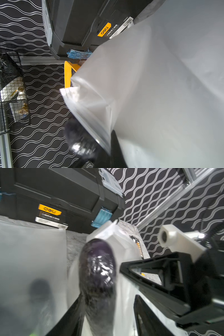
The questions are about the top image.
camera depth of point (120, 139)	7in.
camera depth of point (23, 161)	19in.
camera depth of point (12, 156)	18in.
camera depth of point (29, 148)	20in.
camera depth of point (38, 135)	21in.
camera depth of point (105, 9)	7in.
